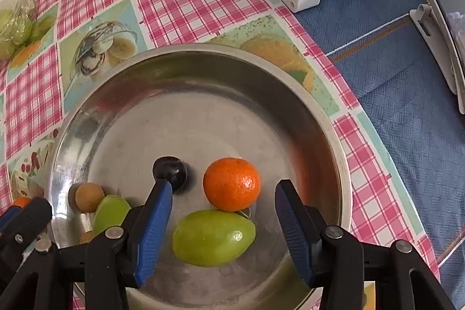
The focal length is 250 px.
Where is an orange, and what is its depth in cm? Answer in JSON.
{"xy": [230, 180], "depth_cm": 14.6}
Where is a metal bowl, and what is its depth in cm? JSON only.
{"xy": [199, 104], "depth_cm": 20.0}
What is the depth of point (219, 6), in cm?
23.4
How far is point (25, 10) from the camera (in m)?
0.270
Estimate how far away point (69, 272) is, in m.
0.060
